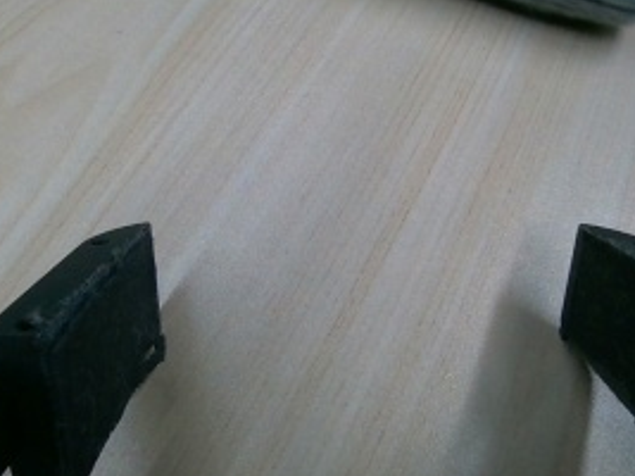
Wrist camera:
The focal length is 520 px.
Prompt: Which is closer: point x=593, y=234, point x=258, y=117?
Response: Point x=593, y=234

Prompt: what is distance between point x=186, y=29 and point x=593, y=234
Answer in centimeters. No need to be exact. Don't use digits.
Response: Twelve centimetres

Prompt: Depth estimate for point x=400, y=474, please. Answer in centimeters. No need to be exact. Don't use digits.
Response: Nine centimetres

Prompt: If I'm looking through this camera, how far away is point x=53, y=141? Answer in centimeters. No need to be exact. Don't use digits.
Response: Thirteen centimetres

